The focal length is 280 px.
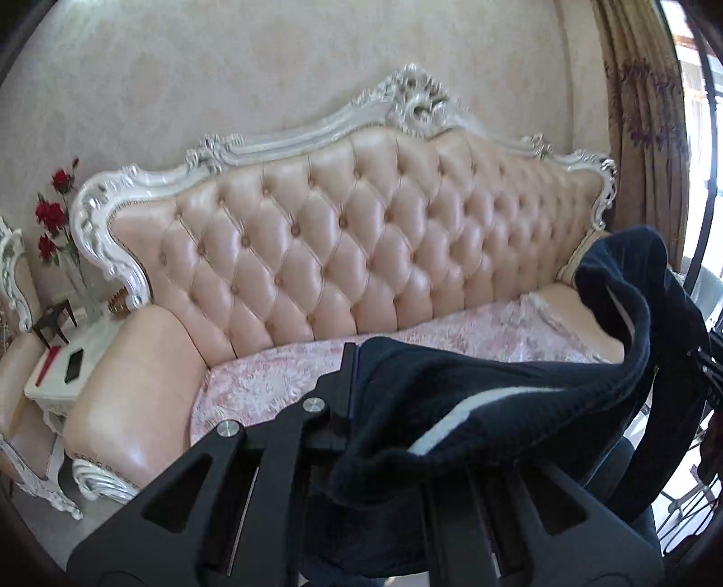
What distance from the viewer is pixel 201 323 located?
68.4 cm

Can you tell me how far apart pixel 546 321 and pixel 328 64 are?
1122 millimetres

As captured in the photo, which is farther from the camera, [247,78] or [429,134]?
[429,134]

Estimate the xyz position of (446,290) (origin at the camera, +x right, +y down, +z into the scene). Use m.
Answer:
(0.278, 0.015, 0.901)

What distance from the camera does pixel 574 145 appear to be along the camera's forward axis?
1082 mm

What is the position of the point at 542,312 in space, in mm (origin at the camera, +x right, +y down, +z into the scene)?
(631, 96, 835)

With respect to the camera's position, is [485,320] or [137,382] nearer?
[137,382]

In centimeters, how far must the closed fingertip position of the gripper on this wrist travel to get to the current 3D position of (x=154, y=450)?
52.8

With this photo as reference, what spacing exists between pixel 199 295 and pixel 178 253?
137mm

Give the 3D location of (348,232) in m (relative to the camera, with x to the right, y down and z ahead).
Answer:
(-0.042, -0.148, 0.764)

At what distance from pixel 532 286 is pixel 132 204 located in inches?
56.97

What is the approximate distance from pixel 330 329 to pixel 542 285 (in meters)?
0.933

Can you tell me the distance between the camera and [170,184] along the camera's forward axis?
0.578 m

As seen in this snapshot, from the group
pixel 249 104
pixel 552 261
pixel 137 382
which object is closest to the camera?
pixel 137 382

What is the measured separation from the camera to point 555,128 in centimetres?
101.8

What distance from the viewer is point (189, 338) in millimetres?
681

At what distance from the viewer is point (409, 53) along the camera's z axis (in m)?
0.744

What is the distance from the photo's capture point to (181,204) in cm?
57.0

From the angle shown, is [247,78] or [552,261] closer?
[247,78]

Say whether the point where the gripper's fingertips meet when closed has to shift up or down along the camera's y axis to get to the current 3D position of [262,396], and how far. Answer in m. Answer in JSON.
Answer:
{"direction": "down", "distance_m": 0.235}

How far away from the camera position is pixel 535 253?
99.3 cm

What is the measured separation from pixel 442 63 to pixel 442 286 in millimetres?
872

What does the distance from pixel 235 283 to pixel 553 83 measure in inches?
68.04

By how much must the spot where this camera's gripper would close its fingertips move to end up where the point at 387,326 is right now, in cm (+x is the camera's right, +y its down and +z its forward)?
(7.7, 9.4, 74.6)

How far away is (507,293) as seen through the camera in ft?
3.310

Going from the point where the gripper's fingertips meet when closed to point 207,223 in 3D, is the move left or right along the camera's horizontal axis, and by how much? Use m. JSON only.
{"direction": "left", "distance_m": 0.389}

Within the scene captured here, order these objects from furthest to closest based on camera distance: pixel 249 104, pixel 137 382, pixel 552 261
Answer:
pixel 552 261
pixel 249 104
pixel 137 382
